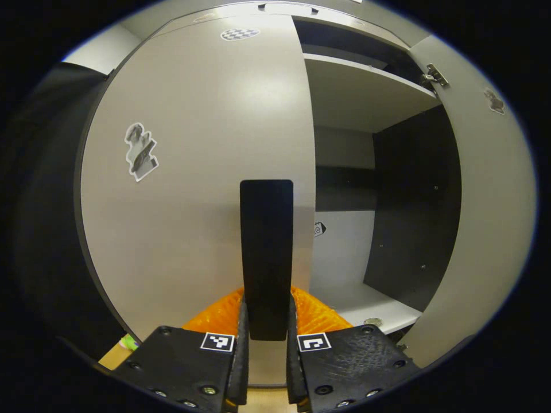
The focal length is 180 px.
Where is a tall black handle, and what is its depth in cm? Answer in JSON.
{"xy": [266, 194], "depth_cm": 10.0}
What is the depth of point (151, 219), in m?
0.146
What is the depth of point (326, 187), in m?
0.465
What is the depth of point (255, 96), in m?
0.141
